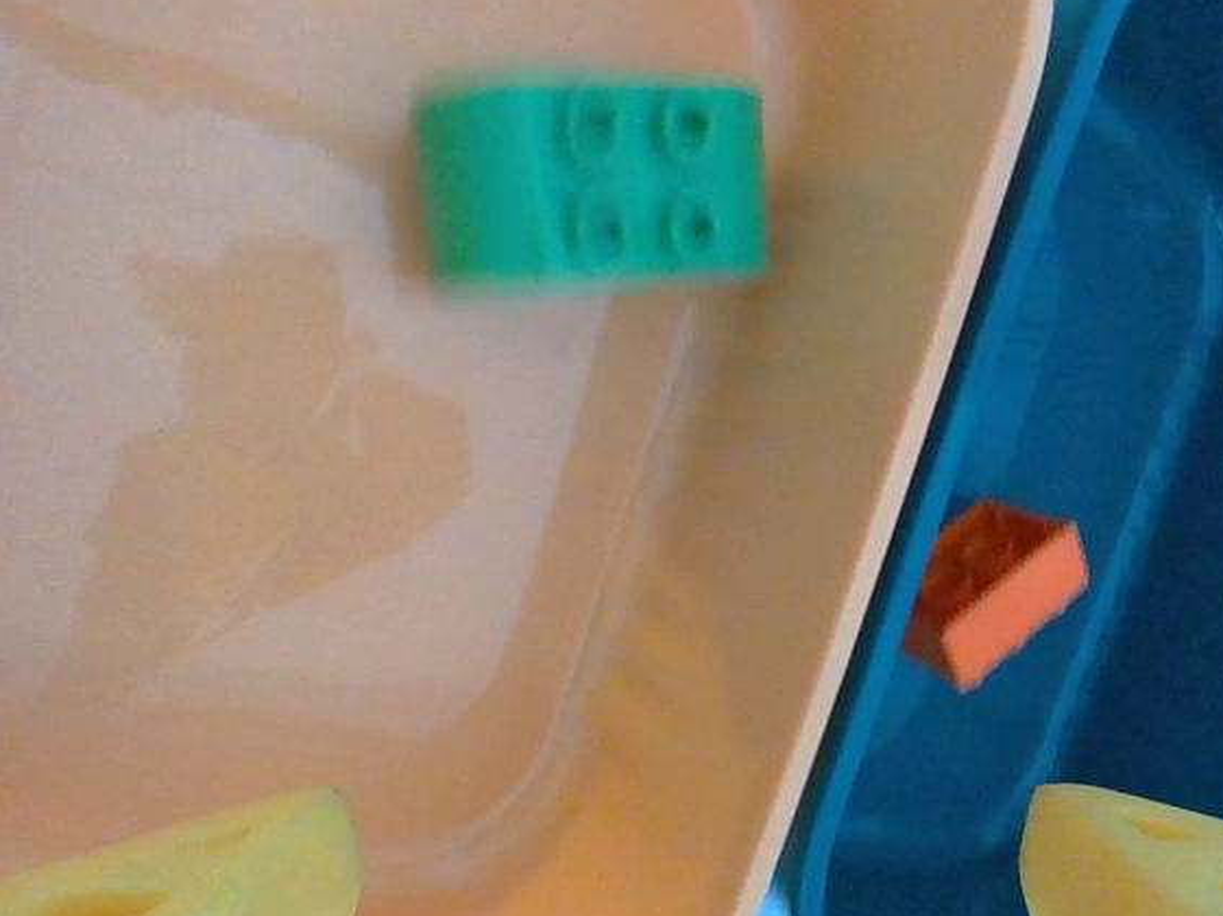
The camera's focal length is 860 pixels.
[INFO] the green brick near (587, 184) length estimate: 6 cm
